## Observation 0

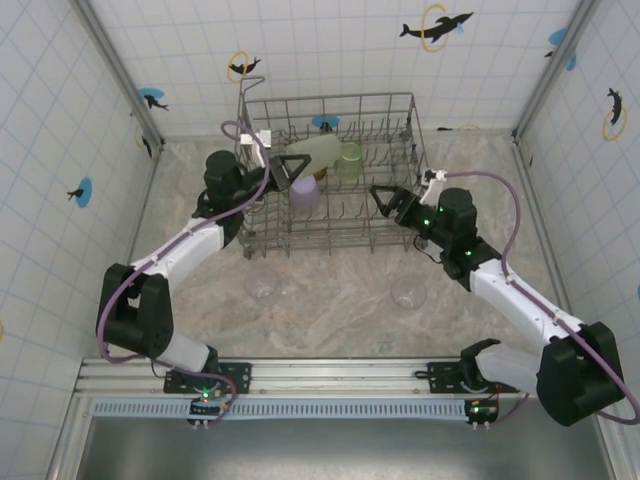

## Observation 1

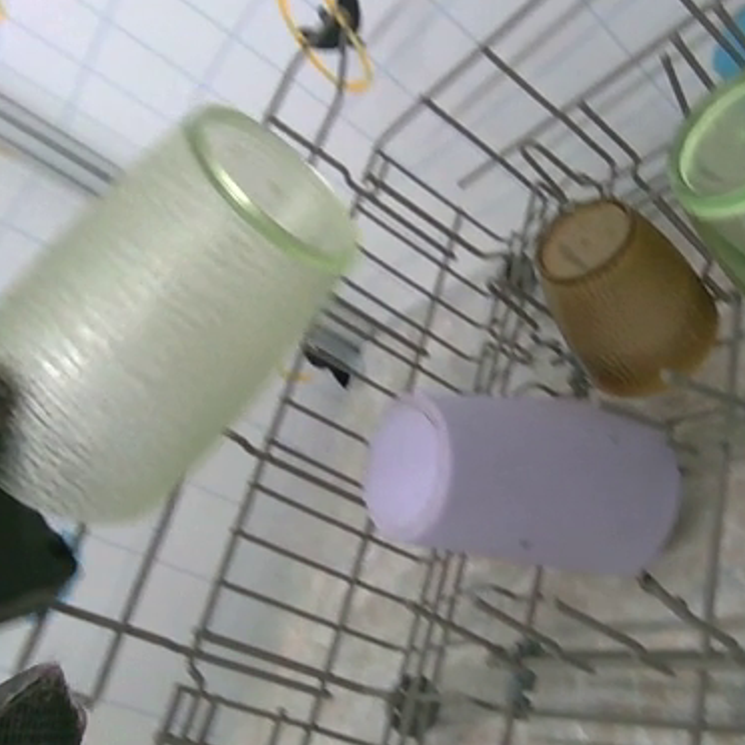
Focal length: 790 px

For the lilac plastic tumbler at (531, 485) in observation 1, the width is 7.2 centimetres.
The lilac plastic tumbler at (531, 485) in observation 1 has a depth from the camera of 31.5 centimetres.
